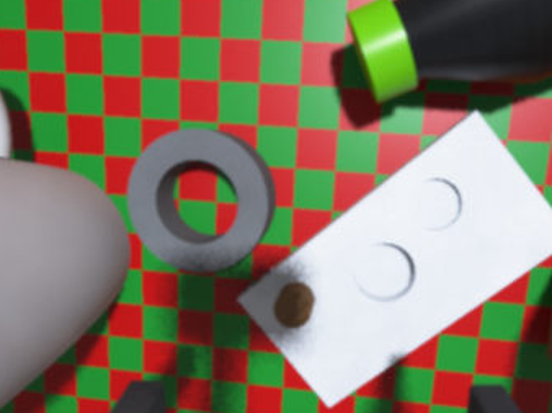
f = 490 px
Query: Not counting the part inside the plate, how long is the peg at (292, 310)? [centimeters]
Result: About 1.4 centimeters
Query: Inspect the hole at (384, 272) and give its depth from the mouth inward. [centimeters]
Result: About 0.8 centimeters
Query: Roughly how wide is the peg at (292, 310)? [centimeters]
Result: About 1.4 centimeters
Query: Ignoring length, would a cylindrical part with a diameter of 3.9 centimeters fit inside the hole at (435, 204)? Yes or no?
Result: No
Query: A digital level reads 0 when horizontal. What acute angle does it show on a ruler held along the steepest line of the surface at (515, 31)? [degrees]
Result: About 39°
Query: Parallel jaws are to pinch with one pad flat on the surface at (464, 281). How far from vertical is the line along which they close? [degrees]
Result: About 0°
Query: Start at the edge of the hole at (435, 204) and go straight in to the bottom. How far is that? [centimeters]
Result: About 0.4 centimeters
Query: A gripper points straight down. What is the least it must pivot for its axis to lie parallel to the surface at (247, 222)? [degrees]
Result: About 90°
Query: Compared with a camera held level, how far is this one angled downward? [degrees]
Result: About 78°
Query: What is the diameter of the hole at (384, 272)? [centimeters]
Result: About 2.4 centimeters
